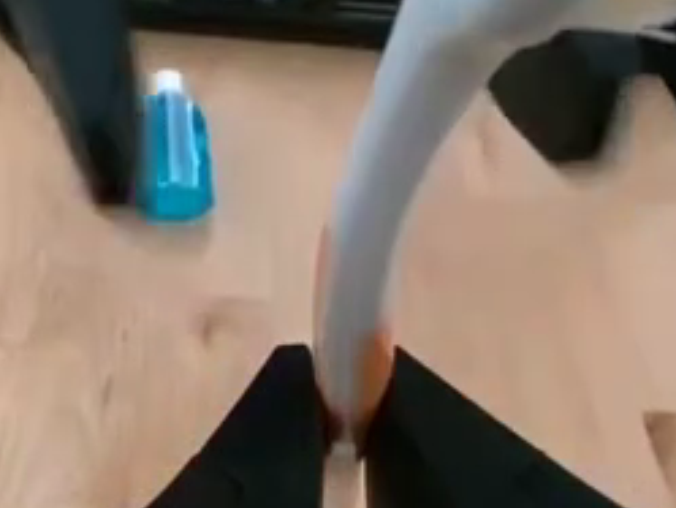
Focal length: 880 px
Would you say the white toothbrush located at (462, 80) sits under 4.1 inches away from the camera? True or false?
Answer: True.
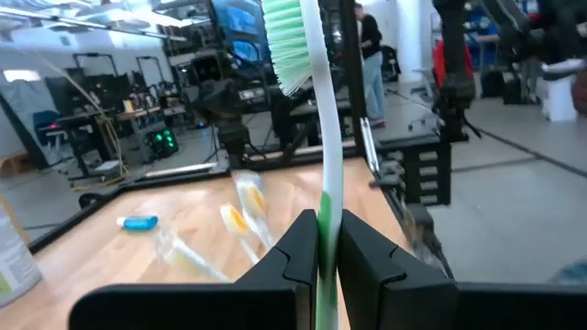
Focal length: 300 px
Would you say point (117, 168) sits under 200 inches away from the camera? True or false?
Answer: True.
